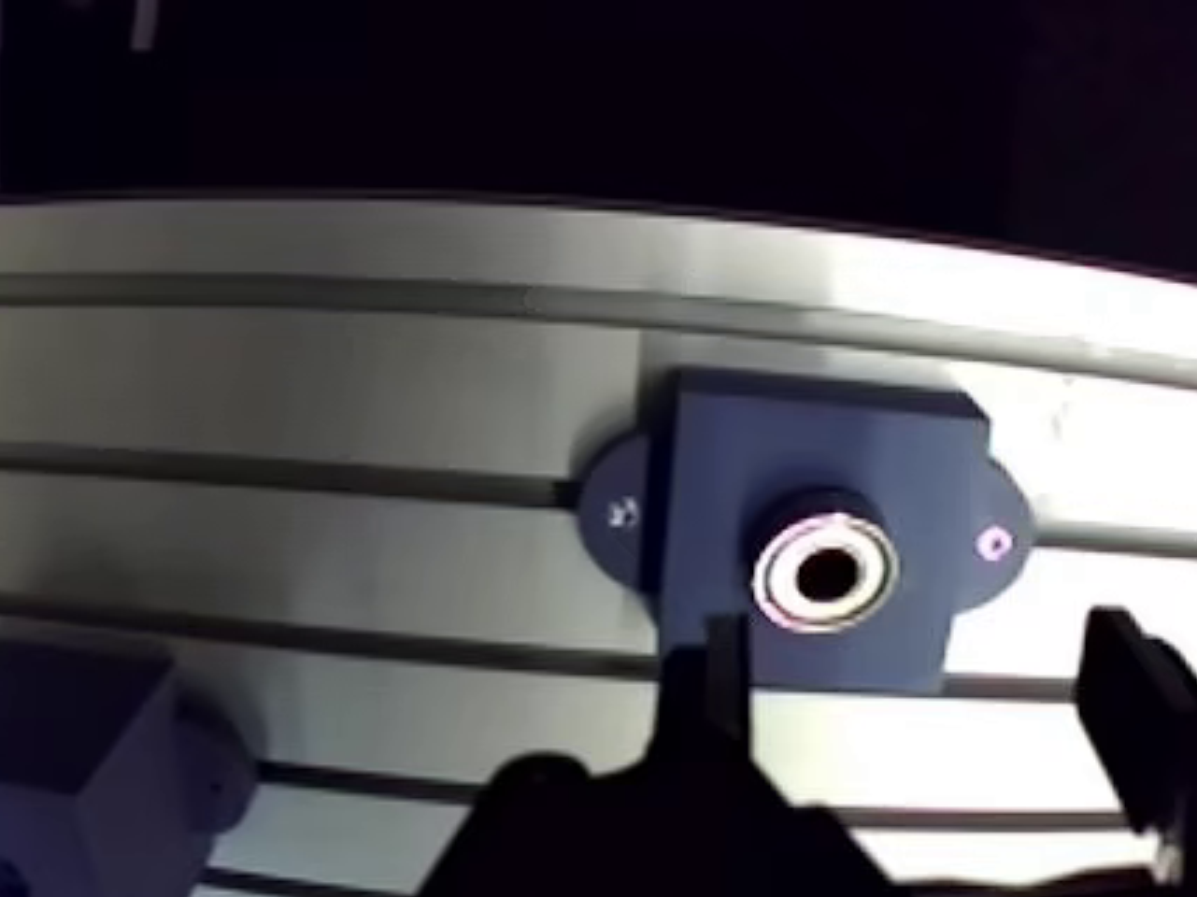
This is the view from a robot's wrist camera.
Judging by the image, how wide do you think the housing at (769, 449) is in millimetres?
=> About 79 mm.
Measure the straight-line distance from the housing at (769, 449) to the bearing at (825, 573). Use millimetres.
=> Approximately 34 mm.
How far off is the housing at (769, 449) from whoever took this picture in millimetres?
=> It's 251 mm away.
Please tell me how long the housing at (769, 449) is. Use millimetres.
=> Maybe 119 mm.
